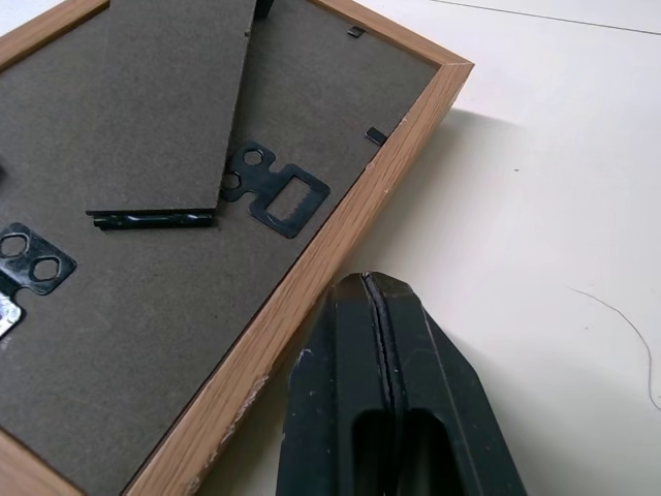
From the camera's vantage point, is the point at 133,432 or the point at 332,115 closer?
the point at 133,432

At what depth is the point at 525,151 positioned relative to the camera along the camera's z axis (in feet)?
0.490

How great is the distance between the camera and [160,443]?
0.253 ft

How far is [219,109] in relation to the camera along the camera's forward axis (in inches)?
4.63

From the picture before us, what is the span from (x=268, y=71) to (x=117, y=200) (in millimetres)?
63

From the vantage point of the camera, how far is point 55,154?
0.358ft

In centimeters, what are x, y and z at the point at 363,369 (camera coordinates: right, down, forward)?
(0.6, 1.8, 6.2)

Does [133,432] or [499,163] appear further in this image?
[499,163]

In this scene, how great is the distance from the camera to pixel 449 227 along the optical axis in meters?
0.134

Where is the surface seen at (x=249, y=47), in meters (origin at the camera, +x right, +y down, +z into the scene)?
(-0.025, -0.067, 0.135)

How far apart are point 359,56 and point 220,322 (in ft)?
0.342

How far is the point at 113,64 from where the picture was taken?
4.76 inches

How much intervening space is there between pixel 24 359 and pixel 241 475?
5.2cm

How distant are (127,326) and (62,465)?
28 mm

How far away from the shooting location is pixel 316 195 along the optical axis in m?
0.111

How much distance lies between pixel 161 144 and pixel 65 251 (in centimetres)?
3.7

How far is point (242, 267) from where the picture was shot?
0.097m

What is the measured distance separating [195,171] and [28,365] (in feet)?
0.190

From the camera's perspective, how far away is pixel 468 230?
0.436 feet

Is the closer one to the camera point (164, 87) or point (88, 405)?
point (88, 405)

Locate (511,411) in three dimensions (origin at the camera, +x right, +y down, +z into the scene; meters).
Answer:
(0.048, 0.042, 0.103)
